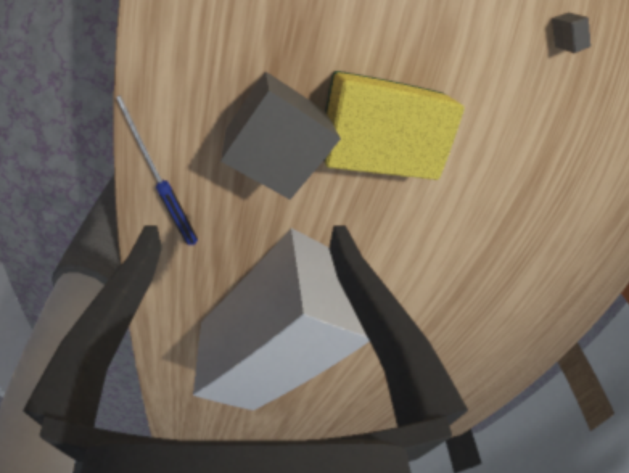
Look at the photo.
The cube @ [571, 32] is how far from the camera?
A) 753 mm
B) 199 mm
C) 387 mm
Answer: B)
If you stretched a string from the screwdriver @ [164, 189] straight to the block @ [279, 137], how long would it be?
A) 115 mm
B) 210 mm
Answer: A)
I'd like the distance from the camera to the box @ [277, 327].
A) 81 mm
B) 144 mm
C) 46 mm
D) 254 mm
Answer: D)
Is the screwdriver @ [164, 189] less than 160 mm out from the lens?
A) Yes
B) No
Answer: B)
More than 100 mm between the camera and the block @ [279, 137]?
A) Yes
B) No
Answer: A)
